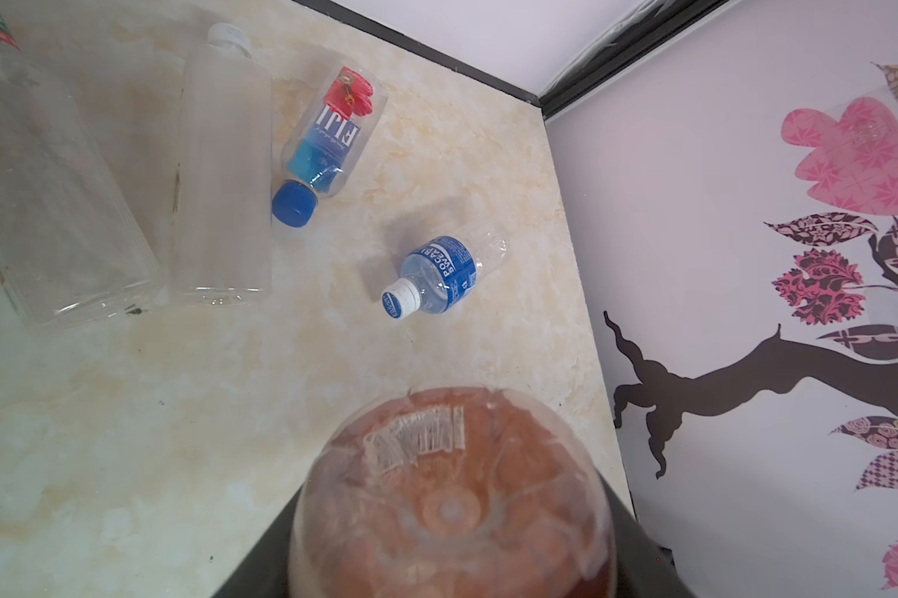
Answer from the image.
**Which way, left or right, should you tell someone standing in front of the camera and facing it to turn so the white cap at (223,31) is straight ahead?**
right

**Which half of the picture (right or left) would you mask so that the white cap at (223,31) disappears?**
left

